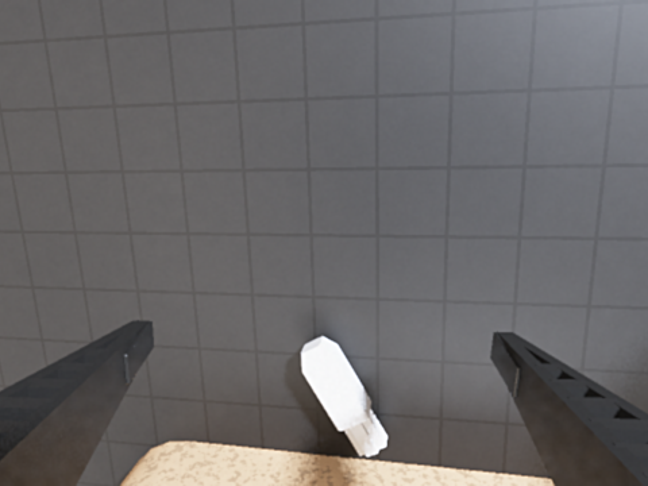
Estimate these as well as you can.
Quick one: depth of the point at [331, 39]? About 182 millimeters.
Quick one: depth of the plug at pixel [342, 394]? About 201 millimeters.
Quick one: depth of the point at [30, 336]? About 236 millimeters.
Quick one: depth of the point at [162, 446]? About 238 millimeters.
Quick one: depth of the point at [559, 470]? About 106 millimeters.
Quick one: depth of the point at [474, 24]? About 173 millimeters.
